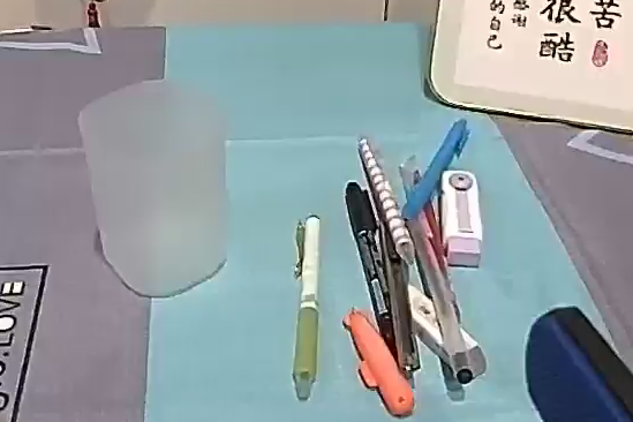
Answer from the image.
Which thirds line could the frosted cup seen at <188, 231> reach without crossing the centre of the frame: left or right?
left
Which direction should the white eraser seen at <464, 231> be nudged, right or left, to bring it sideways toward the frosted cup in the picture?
left
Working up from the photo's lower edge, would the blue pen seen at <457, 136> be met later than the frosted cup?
yes
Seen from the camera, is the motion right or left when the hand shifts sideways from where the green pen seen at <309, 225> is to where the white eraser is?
right
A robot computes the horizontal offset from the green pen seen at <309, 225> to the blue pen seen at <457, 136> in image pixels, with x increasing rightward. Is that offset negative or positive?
positive
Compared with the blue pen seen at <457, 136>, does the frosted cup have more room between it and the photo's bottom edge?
no
